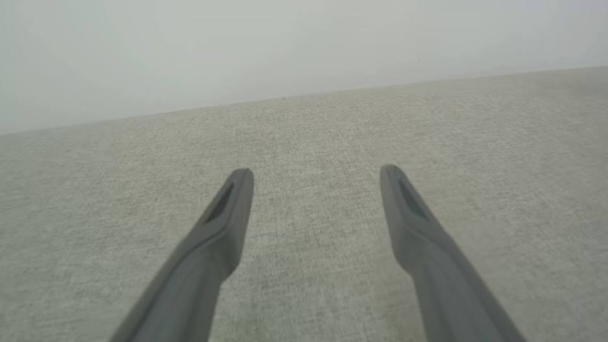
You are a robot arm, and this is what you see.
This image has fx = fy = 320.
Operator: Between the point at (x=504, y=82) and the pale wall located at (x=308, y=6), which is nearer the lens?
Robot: point at (x=504, y=82)
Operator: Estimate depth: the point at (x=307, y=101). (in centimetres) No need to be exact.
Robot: 30
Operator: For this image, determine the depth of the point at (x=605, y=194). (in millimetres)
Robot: 152
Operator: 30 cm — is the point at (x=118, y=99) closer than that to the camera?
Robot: no
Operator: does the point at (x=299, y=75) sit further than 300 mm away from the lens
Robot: yes
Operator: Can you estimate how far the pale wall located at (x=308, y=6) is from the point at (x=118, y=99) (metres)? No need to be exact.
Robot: 0.30
